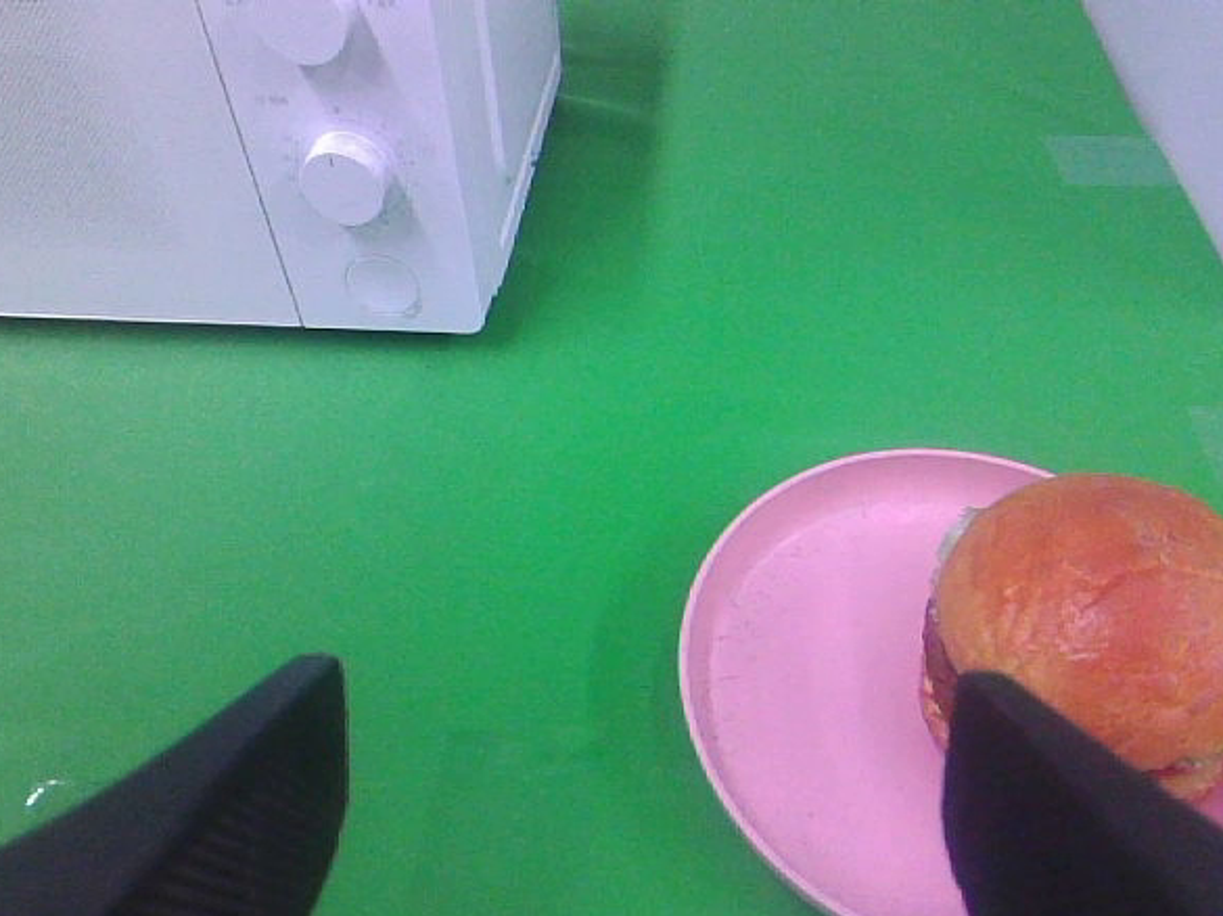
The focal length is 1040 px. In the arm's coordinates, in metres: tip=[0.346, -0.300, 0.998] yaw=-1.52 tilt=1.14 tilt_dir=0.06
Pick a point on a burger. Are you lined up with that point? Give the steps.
Burger: pixel (1111, 611)
Going straight down, the gripper lands: below the image
Error right in the image: about 0.127 m
Error up in the image: about 0.112 m
Image right, in the arm's axes = (cos(yaw), sin(yaw)) = (cos(-1.52), sin(-1.52)) = (0.051, -0.999)
Image up, in the arm's axes = (-sin(yaw), cos(yaw)) = (0.999, 0.051)
Move = error right * image right + error up * image up = 0.127 * (0.051, -0.999) + 0.112 * (0.999, 0.051) = (0.118, -0.121) m
Target = tip + move = (0.346, -0.300) + (0.118, -0.121) = (0.464, -0.421) m
Distance to move = sqrt(0.118^2 + (-0.121)^2) = 0.169 m
Lined up (within 0.02 m)? 0.169 >= 0.02, so no
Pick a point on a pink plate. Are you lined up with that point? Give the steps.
Pink plate: pixel (824, 670)
Going straight down, the gripper lands: below the image
Error right in the image: about 0.068 m
Error up in the image: about 0.166 m
Image right, in the arm's axes = (cos(yaw), sin(yaw)) = (cos(-1.52), sin(-1.52)) = (0.051, -0.999)
Image up, in the arm's axes = (-sin(yaw), cos(yaw)) = (0.999, 0.051)
Move = error right * image right + error up * image up = 0.068 * (0.051, -0.999) + 0.166 * (0.999, 0.051) = (0.169, -0.059) m
Target = tip + move = (0.346, -0.300) + (0.169, -0.059) = (0.515, -0.359) m
Distance to move = sqrt(0.169^2 + (-0.059)^2) = 0.179 m
Lined up (within 0.02 m)? 0.179 >= 0.02, so no
